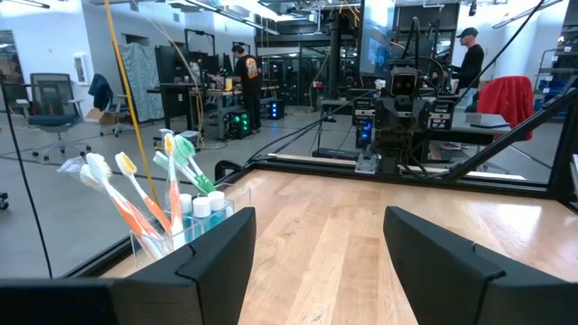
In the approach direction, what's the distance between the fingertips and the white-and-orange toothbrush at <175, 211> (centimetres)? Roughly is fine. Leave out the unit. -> 23
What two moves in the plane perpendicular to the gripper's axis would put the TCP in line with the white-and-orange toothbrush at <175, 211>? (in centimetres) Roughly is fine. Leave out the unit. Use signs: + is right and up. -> [-16, -12]
